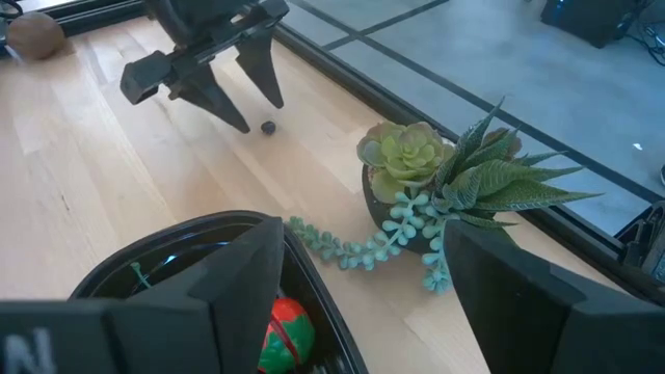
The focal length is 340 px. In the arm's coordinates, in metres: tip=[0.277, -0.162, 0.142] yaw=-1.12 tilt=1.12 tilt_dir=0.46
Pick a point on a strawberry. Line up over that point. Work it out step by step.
Strawberry: at (283, 332)
Spot straight below the gripper: (354, 351)
Offset right in the picture ≈ -0.041 m
Offset up in the picture ≈ 0.012 m
Picture right, in the arm's axes = (cos(yaw), sin(yaw)) = (cos(-1.12), sin(-1.12)) = (0.436, -0.900)
Picture up, in the arm's axes = (-sin(yaw), cos(yaw)) = (0.900, 0.436)
Move = offset right × picture right + offset up × picture up = -0.041 × (0.436, -0.900) + 0.012 × (0.900, 0.436) = (-0.007, 0.042) m
New position = tip + move = (0.277, -0.162) + (-0.007, 0.042) = (0.270, -0.120) m
Length of the move = √((-0.007)² + 0.042²) = 0.043 m
Already lined up (within 0.02 m)? 0.043 ≥ 0.02, so no
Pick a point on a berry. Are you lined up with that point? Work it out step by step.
Berry: at (268, 128)
Spot straight below the gripper: (354, 351)
Offset right in the picture ≈ -0.082 m
Offset up in the picture ≈ 0.235 m
Picture right, in the arm's axes = (cos(yaw), sin(yaw)) = (cos(-1.12), sin(-1.12)) = (0.436, -0.900)
Picture up, in the arm's axes = (-sin(yaw), cos(yaw)) = (0.900, 0.436)
Move = offset right × picture right + offset up × picture up = -0.082 × (0.436, -0.900) + 0.235 × (0.900, 0.436) = (0.176, 0.176) m
New position = tip + move = (0.277, -0.162) + (0.176, 0.176) = (0.453, 0.014) m
Length of the move = √(0.176² + 0.176²) = 0.249 m
Lined up (within 0.02 m)? 0.249 ≥ 0.02, so no
